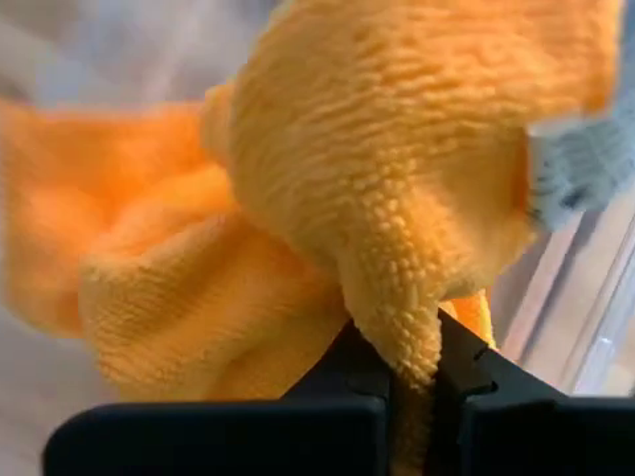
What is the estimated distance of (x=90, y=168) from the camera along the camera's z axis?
0.25 meters

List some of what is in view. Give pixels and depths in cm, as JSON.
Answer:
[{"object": "orange towel", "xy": [408, 335], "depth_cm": 7.1}]

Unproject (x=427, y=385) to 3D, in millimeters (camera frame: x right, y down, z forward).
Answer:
(19, 26, 73)

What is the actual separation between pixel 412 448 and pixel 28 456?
0.27 metres

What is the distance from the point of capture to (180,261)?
12.6 cm

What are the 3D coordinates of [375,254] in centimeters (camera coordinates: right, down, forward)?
(1.0, 0.3, 7.1)

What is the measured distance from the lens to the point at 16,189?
24.9 cm

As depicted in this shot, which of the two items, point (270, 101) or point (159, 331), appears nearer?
point (270, 101)

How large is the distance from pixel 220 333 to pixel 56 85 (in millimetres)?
217

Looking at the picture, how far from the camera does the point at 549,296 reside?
29.2 centimetres

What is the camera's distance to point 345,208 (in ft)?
0.24

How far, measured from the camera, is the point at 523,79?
71 millimetres

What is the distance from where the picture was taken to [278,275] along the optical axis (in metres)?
0.12

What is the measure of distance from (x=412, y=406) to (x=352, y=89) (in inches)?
2.14

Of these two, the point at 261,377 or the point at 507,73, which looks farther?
the point at 261,377

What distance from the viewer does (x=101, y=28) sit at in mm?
260

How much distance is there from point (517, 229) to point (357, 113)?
1.51 inches

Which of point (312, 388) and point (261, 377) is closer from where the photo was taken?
point (312, 388)
